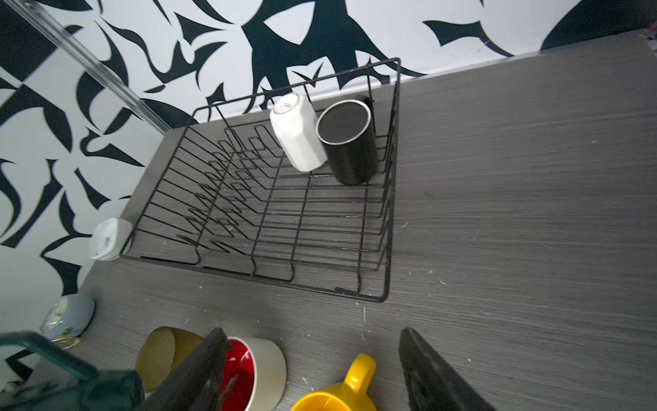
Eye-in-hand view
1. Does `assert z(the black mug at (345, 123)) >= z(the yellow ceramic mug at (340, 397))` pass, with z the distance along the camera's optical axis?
Yes
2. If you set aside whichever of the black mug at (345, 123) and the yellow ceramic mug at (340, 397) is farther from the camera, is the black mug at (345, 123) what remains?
No
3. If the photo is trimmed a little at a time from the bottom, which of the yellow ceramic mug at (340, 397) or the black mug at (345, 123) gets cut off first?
The yellow ceramic mug
